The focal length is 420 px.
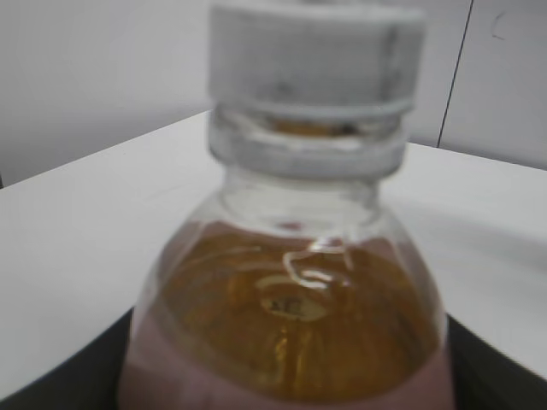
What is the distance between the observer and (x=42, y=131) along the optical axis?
49.9cm

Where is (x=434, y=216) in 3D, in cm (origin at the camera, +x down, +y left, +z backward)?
(2.3, -14.4, -37.8)

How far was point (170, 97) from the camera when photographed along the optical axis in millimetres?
641

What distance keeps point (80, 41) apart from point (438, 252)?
463mm

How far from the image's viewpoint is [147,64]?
0.593 metres

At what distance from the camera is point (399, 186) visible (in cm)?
43.1

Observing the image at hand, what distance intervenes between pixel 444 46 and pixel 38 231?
475 mm

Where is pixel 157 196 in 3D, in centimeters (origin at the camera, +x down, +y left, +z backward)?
(0.5, 10.6, -38.7)

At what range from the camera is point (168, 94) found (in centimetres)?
63.8

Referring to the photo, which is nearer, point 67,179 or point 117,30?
point 67,179

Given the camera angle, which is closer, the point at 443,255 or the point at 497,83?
the point at 443,255

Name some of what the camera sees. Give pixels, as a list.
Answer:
- cap (316, 53)

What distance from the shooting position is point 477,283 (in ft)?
0.967

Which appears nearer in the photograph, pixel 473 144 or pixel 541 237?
pixel 541 237

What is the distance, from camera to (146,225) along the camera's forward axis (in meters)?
0.340

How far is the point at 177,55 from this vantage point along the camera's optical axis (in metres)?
0.623

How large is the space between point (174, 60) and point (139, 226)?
0.363 meters

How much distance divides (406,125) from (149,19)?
1.234ft
